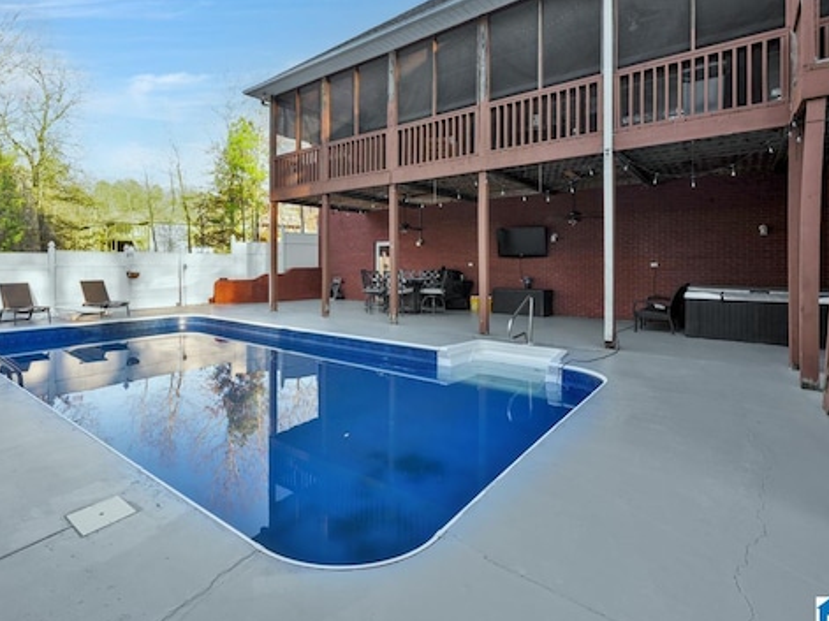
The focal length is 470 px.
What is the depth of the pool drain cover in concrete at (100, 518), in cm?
253.9
